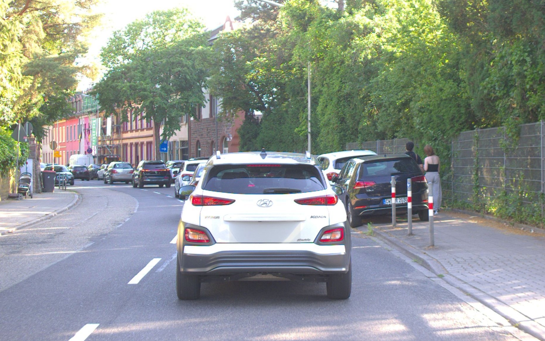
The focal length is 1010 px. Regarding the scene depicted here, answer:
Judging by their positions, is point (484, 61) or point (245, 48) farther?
point (245, 48)

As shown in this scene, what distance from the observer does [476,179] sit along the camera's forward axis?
23808 millimetres

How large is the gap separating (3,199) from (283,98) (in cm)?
2721

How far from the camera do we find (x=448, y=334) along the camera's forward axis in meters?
8.82

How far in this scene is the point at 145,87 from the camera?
232 feet

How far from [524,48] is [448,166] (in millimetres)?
6763

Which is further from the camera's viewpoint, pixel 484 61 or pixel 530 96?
pixel 484 61

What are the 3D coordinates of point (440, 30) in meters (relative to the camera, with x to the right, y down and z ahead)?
(4.20, -3.49, 25.33)

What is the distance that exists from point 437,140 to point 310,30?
54.2 ft

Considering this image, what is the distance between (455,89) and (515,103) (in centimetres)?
487

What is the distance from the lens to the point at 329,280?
9662 mm

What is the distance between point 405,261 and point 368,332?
5.86 m

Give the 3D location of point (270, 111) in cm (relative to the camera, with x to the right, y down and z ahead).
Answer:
(-10, -361, 6191)

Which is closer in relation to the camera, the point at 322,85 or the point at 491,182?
the point at 491,182

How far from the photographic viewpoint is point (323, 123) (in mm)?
45049

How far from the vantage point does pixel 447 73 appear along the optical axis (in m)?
25.4

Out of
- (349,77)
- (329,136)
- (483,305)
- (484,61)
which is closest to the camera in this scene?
(483,305)

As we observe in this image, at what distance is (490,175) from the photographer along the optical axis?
22.3m

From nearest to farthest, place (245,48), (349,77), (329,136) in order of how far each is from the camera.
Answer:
(349,77) → (329,136) → (245,48)

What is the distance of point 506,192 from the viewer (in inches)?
815

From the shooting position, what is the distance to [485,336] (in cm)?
869

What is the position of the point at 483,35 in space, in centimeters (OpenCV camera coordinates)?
(480, -306, 2300)

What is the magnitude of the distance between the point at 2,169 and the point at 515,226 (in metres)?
22.0
